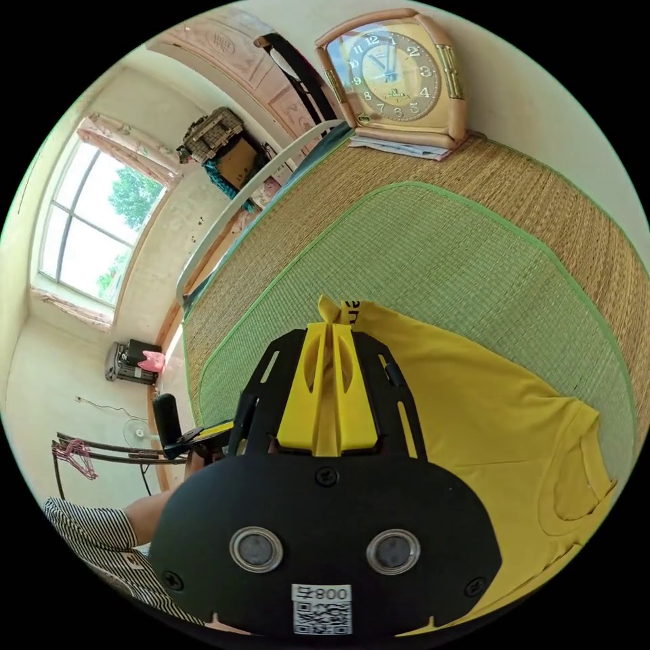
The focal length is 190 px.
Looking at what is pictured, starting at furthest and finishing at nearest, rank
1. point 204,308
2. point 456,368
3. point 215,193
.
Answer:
point 215,193 > point 204,308 > point 456,368

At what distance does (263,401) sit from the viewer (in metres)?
0.07

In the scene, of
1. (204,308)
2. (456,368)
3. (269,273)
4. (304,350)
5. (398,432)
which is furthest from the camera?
(204,308)

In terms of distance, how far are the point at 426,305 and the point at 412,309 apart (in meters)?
0.02

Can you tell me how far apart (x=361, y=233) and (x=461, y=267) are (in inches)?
6.00

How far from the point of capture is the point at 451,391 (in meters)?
0.15

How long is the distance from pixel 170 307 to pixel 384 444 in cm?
324.0

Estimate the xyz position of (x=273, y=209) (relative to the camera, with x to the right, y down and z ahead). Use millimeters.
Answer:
(-146, -321, 437)

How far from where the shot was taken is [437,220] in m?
0.21

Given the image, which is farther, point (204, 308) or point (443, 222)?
point (204, 308)

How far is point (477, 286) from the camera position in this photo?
167mm

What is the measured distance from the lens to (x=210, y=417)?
1.087 feet

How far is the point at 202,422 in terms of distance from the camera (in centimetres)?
34.2

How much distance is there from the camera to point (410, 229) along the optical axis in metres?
0.23

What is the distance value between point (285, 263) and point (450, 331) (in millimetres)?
291

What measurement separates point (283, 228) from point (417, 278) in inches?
12.44

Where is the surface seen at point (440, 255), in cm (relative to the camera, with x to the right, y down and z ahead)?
(13.7, -9.1, 19.9)

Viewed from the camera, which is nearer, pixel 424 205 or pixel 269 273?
pixel 424 205

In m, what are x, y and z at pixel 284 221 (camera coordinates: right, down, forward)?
(-0.103, -0.250, 0.391)

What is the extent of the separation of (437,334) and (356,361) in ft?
0.42

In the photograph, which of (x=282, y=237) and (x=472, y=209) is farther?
(x=282, y=237)

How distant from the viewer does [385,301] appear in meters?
0.22

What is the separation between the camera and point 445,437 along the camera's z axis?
0.14 metres
